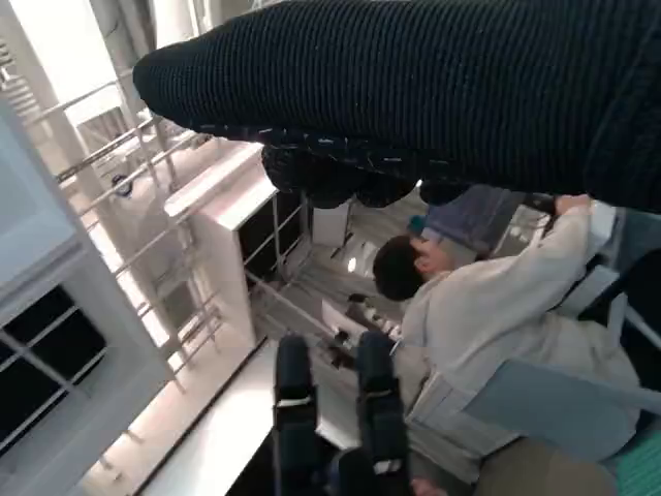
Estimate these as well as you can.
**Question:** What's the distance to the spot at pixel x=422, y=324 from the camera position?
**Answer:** about 105.6 centimetres

